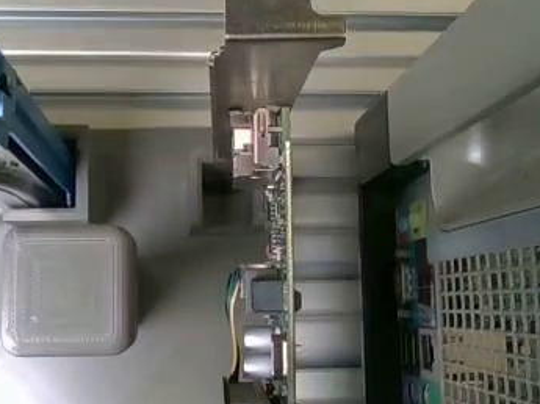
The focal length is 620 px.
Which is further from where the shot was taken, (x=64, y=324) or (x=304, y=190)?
(x=304, y=190)

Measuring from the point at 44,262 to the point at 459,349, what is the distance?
146 millimetres

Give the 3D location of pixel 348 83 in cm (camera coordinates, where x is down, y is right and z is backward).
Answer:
(-5.6, 3.6, -30.2)

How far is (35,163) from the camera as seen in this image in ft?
0.636

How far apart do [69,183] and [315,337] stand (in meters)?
0.128

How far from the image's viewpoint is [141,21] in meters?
0.295

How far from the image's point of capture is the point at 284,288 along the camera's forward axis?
126 mm

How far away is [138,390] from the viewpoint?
26.1 centimetres

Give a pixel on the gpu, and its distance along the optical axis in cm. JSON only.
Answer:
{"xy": [276, 310], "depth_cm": 12.7}

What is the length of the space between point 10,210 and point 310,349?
144 millimetres

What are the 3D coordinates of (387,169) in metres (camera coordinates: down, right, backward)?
(-0.012, 0.045, -0.248)

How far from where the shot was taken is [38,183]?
0.211 metres

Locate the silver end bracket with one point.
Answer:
(276,14)

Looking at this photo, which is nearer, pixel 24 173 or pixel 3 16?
pixel 24 173

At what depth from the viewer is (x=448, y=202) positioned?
22.5 cm

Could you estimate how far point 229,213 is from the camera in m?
0.265

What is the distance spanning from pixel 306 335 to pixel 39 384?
12.0 centimetres

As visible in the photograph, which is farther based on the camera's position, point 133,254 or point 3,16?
point 3,16

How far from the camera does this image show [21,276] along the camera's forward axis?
0.128 m
